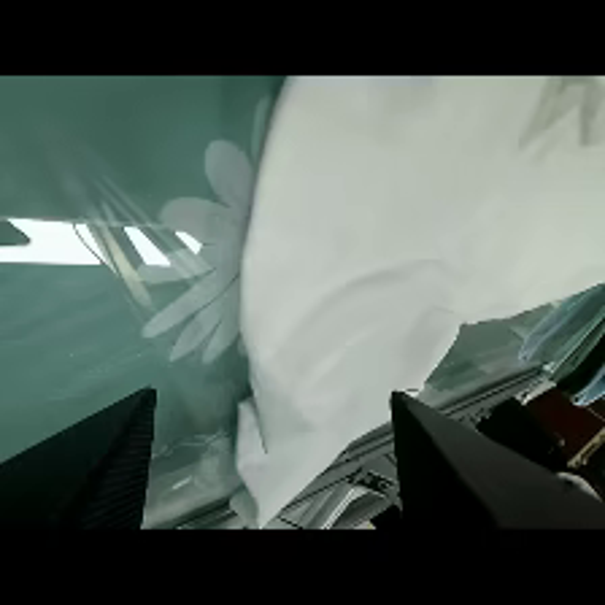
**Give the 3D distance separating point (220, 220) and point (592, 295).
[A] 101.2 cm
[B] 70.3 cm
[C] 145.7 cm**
[B] 70.3 cm

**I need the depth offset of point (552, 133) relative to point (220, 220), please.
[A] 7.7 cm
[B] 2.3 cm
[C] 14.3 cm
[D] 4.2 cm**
[C] 14.3 cm

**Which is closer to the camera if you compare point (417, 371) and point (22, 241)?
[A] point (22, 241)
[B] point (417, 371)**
[A] point (22, 241)

